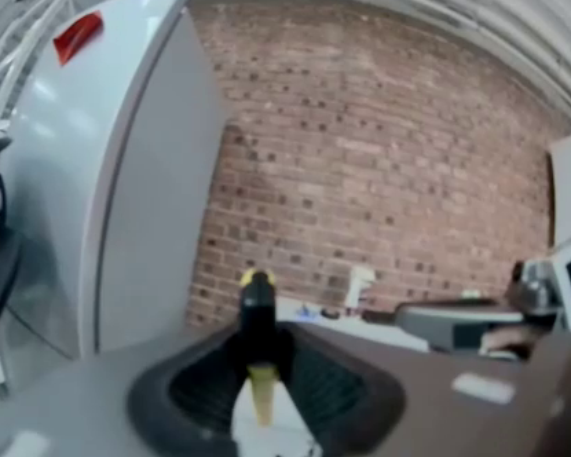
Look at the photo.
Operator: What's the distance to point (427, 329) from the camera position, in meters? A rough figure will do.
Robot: 0.14 meters
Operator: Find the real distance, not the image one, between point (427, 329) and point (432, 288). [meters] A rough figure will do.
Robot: 0.90 meters
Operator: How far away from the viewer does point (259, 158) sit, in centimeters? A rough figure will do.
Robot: 84 centimeters
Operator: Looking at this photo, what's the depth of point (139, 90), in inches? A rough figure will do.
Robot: 11 inches
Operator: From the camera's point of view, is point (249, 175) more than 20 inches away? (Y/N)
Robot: Y
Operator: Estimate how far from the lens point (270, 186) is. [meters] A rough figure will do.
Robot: 0.83 meters
